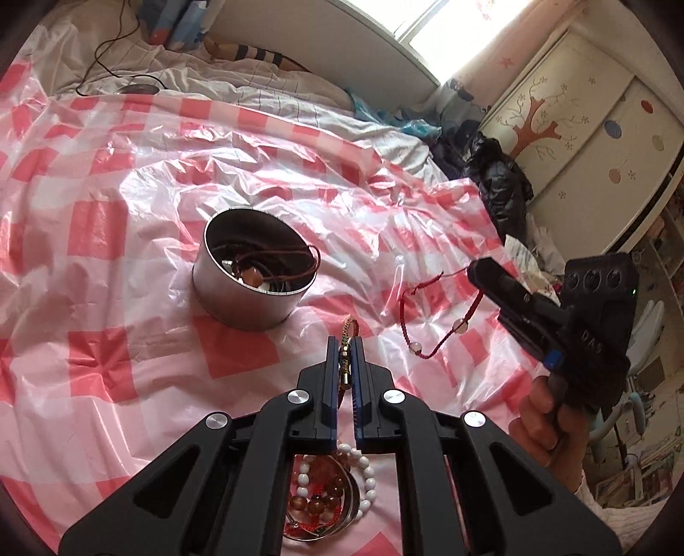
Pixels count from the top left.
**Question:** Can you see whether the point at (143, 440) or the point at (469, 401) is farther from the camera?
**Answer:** the point at (469, 401)

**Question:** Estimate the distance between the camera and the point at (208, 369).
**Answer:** roughly 15.7 centimetres

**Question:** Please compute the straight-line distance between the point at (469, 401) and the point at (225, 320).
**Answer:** roughly 30.0 centimetres

